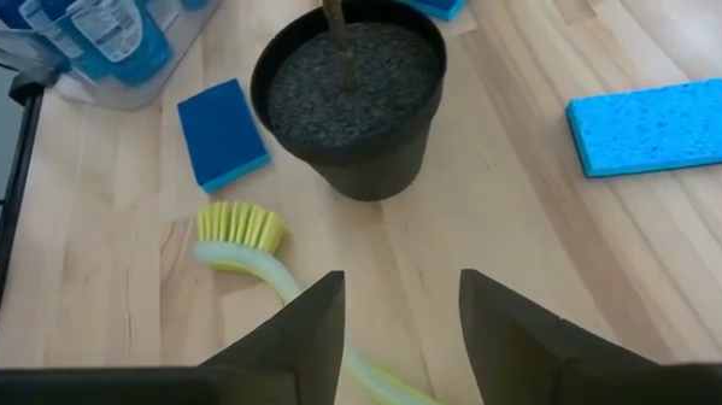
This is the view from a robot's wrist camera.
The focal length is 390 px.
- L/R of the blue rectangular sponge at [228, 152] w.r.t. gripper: left
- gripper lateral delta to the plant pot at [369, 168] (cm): left: 1.0
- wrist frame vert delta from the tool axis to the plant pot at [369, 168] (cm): up: 0.1
